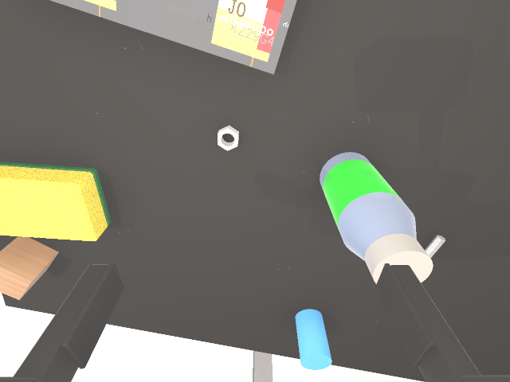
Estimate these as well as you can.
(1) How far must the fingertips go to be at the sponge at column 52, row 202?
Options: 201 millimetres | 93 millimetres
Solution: 201 millimetres
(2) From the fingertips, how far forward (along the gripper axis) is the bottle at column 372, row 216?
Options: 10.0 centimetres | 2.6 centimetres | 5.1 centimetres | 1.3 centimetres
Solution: 5.1 centimetres
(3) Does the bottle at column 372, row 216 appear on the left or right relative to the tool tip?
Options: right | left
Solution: right
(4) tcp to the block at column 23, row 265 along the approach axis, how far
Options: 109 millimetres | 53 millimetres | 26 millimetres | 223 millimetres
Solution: 109 millimetres
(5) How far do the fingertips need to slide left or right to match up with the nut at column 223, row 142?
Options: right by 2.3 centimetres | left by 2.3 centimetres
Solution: left by 2.3 centimetres
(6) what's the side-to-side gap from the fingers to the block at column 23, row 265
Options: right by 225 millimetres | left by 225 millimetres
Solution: left by 225 millimetres
